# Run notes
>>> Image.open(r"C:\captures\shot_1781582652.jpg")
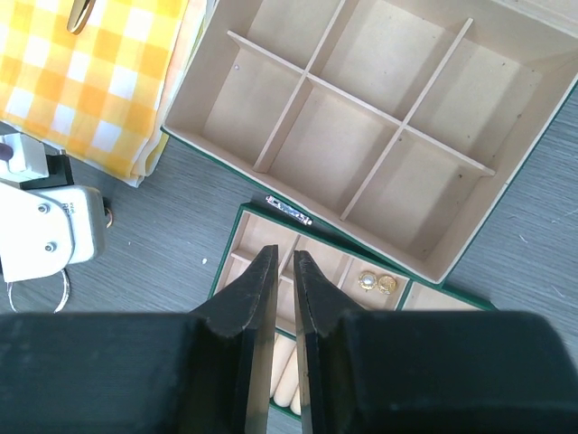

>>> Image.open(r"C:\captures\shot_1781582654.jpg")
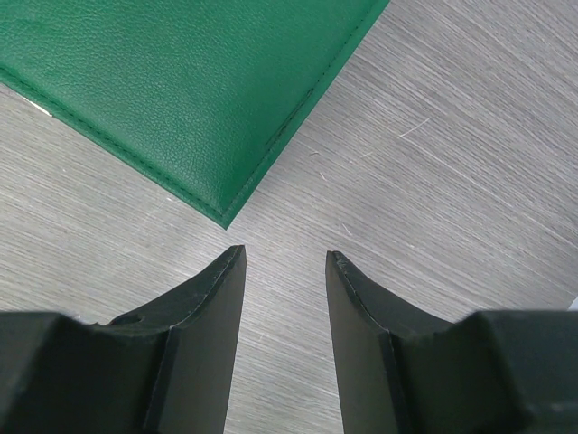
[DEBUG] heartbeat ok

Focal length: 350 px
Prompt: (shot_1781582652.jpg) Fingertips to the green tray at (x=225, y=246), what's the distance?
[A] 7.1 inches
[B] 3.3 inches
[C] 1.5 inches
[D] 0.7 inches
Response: A

